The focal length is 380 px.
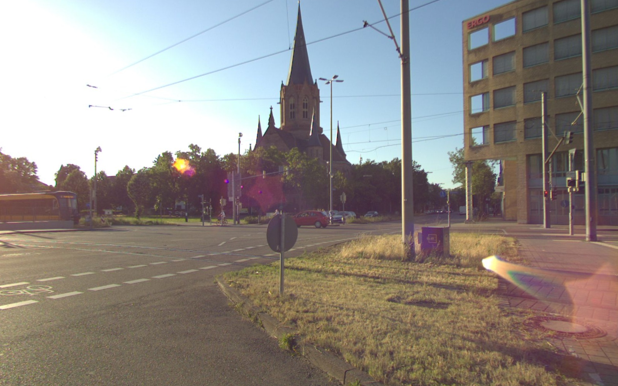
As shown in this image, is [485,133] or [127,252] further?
[485,133]

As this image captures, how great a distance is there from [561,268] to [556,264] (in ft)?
2.62

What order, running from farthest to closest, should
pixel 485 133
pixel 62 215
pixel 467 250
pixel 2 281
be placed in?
pixel 485 133, pixel 62 215, pixel 467 250, pixel 2 281

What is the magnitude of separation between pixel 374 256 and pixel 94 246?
1160cm

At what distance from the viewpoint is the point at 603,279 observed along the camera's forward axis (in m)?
7.49

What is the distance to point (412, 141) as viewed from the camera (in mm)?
10351

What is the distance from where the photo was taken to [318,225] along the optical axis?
32.6m

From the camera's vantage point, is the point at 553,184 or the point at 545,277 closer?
the point at 545,277

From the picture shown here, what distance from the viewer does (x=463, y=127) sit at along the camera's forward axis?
1731 inches

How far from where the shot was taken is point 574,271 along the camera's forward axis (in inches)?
328

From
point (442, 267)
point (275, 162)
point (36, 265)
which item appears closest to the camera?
point (442, 267)

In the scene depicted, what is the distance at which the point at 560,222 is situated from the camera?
37.7 metres

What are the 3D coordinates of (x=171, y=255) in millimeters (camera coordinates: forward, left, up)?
(11960, 4380, -1932)

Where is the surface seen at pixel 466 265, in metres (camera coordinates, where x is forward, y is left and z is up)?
(8.94, -3.60, -1.62)

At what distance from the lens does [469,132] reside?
43604mm

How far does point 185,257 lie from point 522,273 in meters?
8.93

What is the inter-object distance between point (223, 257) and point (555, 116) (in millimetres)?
38016

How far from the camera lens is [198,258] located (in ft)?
36.9

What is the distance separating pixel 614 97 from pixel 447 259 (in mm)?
35552

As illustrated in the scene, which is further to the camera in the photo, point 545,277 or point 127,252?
point 127,252

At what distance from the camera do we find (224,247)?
46.5 ft

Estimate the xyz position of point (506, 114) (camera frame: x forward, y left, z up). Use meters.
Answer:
(40.50, -20.32, 7.84)

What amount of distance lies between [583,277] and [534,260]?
2.46 metres
